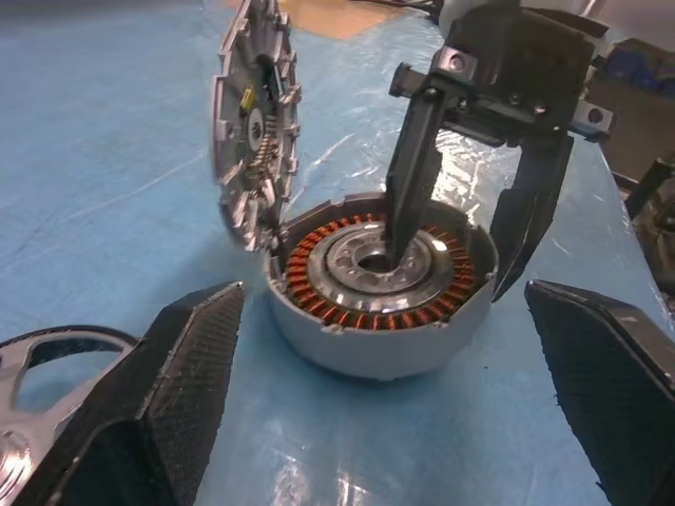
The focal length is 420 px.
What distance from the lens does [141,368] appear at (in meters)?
0.063

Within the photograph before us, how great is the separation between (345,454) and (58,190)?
0.642 ft

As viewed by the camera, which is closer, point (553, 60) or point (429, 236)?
point (553, 60)

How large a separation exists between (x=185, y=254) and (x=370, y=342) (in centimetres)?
10.7

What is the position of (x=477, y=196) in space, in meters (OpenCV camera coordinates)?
(0.101, -0.043, 0.304)

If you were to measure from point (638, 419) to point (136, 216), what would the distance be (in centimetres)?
21.5

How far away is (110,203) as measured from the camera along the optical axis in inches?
8.46

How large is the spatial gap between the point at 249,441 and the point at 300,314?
4.5 centimetres

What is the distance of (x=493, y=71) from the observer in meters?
0.145

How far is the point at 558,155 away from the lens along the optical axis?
0.164 meters

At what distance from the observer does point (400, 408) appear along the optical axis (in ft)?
0.515

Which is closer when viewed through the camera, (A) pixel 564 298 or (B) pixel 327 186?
(A) pixel 564 298

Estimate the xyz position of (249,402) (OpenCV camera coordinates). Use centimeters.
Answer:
(-3.2, 5.3, 14.9)

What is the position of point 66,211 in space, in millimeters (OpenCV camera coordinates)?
(-136, -22, 204)

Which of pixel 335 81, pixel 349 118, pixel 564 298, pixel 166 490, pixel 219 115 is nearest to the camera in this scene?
pixel 166 490

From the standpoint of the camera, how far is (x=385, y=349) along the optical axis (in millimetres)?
139

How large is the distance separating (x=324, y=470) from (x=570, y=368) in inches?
3.47

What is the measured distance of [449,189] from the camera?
304 millimetres

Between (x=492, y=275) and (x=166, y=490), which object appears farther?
(x=492, y=275)

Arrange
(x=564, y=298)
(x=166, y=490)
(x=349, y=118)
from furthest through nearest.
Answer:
(x=349, y=118) → (x=564, y=298) → (x=166, y=490)

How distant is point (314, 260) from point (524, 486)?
0.111m

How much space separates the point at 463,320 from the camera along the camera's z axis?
147mm

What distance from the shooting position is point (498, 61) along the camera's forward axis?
0.471 ft
